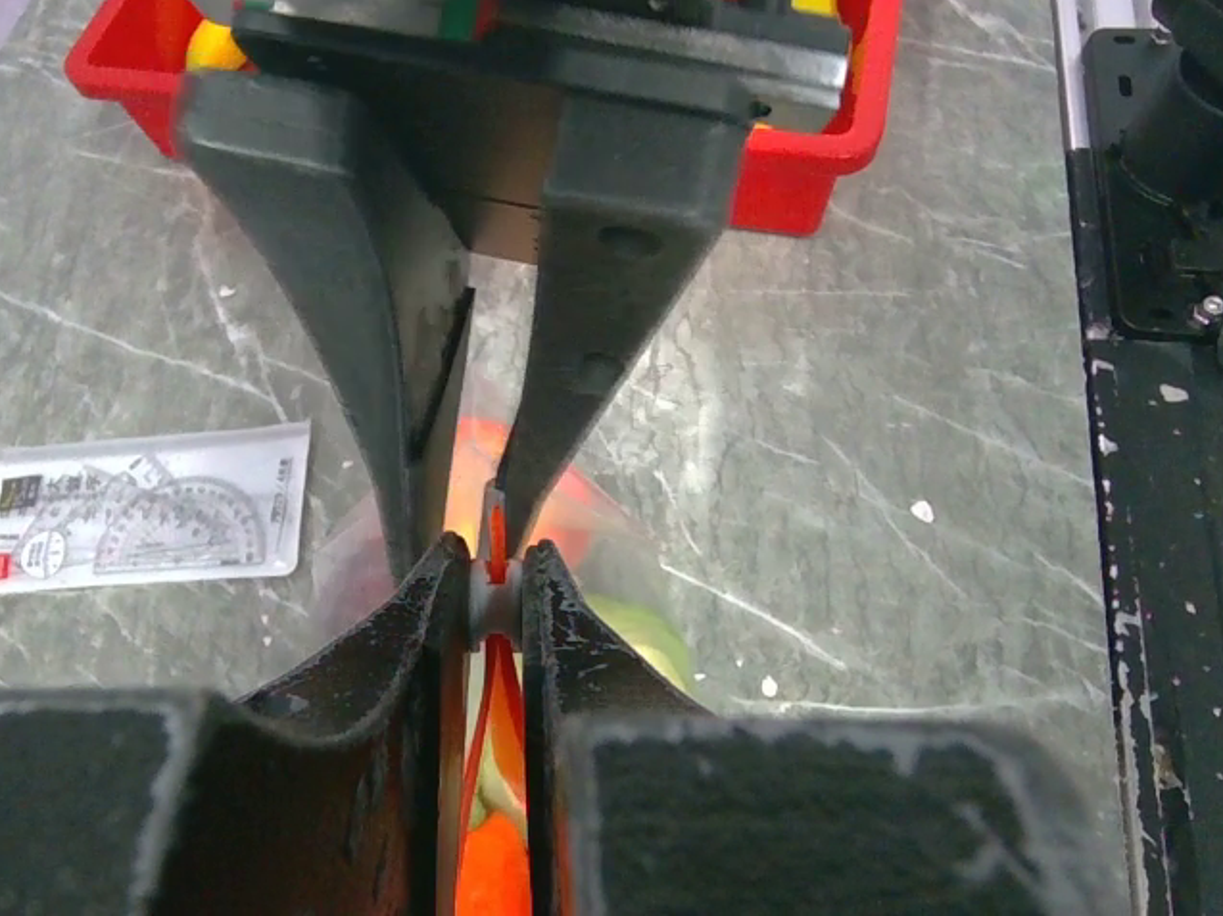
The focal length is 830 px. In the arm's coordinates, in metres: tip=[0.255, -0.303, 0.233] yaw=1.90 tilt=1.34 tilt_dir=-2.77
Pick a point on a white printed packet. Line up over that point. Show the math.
White printed packet: pixel (162, 507)
Where the gripper would land: (605, 731)
Error right in the picture ≈ -0.220 m
Error up in the picture ≈ 0.108 m
Picture right, in the arm's axes = (cos(yaw), sin(yaw)) = (cos(1.90), sin(1.90)) = (-0.323, 0.946)
Picture up, in the arm's axes = (-sin(yaw), cos(yaw)) = (-0.946, -0.323)
Move = error right × picture right + error up × picture up = -0.220 × (-0.323, 0.946) + 0.108 × (-0.946, -0.323) = (-0.031, -0.243) m
New position = tip + move = (0.255, -0.303) + (-0.031, -0.243) = (0.224, -0.546) m
Length of the move = √((-0.031)² + (-0.243)²) = 0.245 m
Lined up already (within 0.02 m)? 0.245 ≥ 0.02, so no
